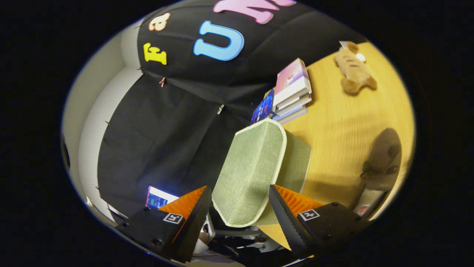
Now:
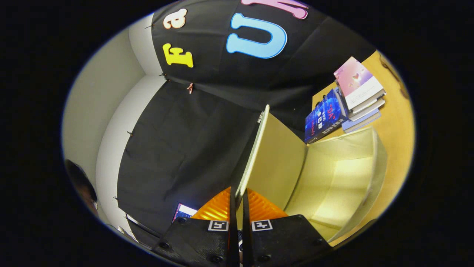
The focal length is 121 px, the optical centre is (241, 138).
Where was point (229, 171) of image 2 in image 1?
[190, 156]
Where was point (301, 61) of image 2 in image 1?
[255, 62]
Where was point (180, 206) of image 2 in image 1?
[150, 188]
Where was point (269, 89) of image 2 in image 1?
[229, 86]
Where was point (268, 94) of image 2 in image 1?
[228, 89]
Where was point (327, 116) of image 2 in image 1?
[263, 111]
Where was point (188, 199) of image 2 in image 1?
[157, 182]
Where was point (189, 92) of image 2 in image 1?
[161, 85]
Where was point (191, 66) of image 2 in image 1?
[164, 63]
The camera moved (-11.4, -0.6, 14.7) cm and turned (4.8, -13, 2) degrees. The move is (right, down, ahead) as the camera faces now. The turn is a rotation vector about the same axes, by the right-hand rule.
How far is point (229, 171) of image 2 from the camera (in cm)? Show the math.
In image 1: (190, 156)
Lens distortion: too large to triangulate
Depth ≈ 90.5 cm
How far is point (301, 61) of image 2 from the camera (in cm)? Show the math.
In image 1: (255, 62)
Lens distortion: too large to triangulate
Depth ≈ 45.7 cm
